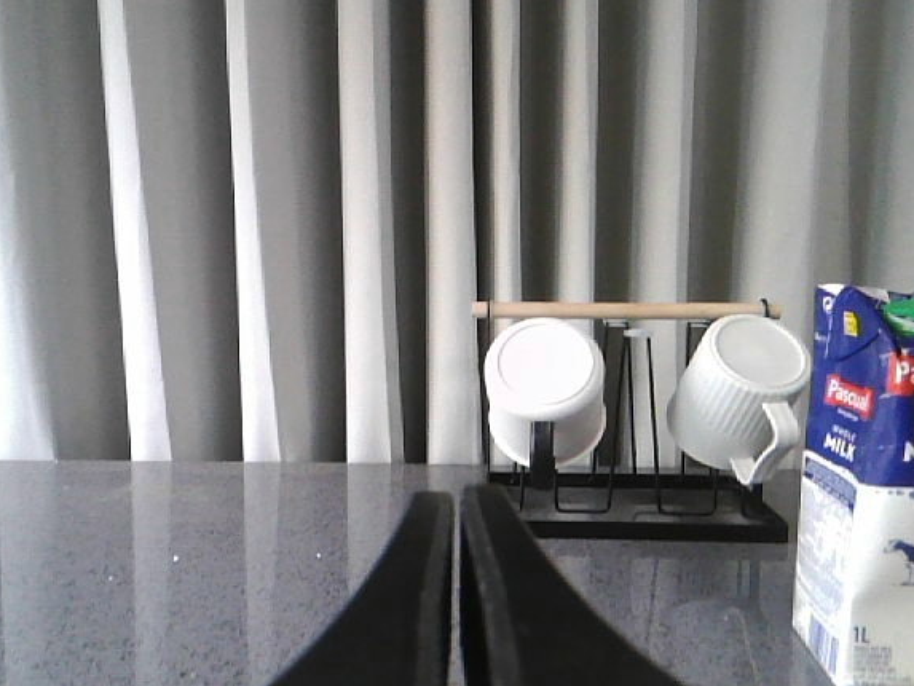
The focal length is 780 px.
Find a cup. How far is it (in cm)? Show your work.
Location: (732, 421)
Opposite edges: (710, 465), (781, 328)
Size in pixels = sqrt((781 - 710)^2 + (465 - 328)^2) = 154 px
Physical size ≈ 11.5 cm
Distance from the camera = focal length * physical size / size in pixels = 780 * 11.5 / 154 = 58.2 cm
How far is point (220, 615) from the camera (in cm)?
47.6
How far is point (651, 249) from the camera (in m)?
0.744
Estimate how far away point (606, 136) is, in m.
0.751
